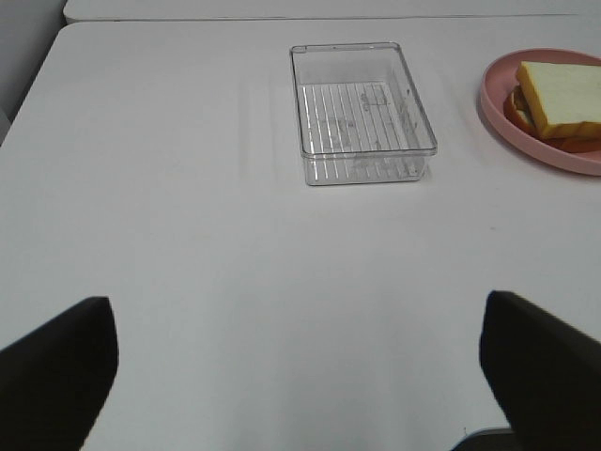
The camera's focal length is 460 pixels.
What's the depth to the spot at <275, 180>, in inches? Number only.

19.0

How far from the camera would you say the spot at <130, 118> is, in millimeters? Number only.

540

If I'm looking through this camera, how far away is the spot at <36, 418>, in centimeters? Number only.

8.6

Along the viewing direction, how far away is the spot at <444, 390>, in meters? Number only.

0.348

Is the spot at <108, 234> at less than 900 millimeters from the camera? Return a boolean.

True

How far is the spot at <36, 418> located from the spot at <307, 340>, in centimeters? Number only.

29.9

